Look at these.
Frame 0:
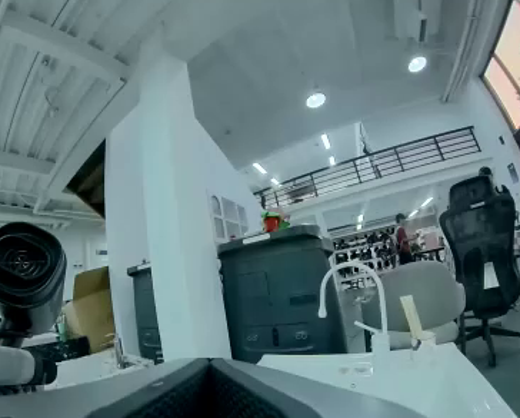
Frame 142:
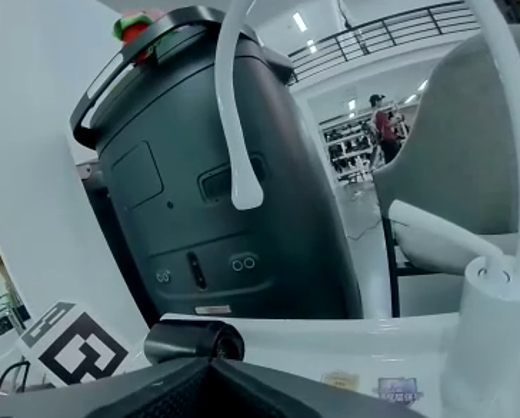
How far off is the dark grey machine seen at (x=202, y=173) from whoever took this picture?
approximately 40.2 centimeters
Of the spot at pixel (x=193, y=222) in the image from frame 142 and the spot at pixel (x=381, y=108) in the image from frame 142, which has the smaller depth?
the spot at pixel (x=193, y=222) in the image from frame 142
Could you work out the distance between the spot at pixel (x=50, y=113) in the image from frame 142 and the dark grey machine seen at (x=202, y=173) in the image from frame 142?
approximately 47.0 centimeters
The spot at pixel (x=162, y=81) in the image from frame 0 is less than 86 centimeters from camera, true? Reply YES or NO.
NO
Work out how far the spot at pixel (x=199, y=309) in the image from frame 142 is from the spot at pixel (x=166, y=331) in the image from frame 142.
approximately 26.4 centimeters
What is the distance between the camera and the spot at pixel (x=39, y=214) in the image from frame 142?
approximately 32.9 centimeters
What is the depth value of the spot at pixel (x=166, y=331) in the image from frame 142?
approximately 21.8 centimeters
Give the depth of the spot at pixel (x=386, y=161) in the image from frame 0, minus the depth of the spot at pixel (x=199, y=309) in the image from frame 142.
532.2 centimeters
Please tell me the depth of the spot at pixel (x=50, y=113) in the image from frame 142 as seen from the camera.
approximately 39.9 centimeters
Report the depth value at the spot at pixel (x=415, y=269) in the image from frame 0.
approximately 73.2 centimeters
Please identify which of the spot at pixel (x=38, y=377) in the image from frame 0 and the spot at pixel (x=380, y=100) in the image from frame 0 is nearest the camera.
the spot at pixel (x=38, y=377) in the image from frame 0
